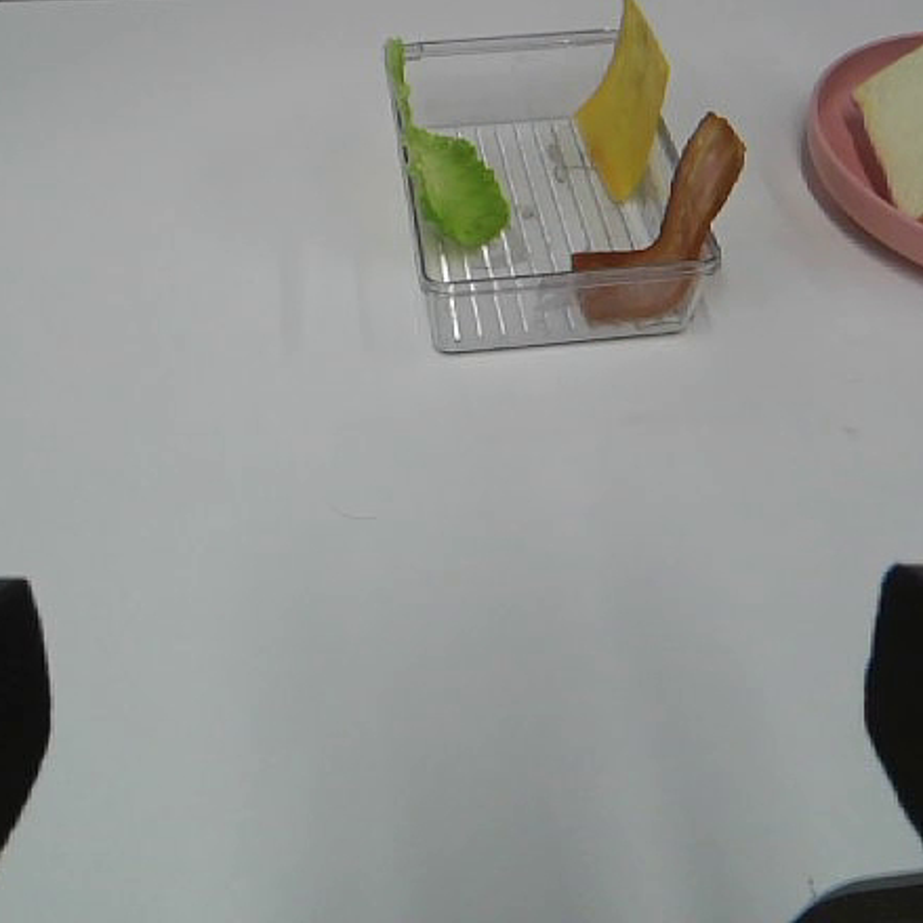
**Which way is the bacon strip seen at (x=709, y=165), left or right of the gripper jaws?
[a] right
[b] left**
a

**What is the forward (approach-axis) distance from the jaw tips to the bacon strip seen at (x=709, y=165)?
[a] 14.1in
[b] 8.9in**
a

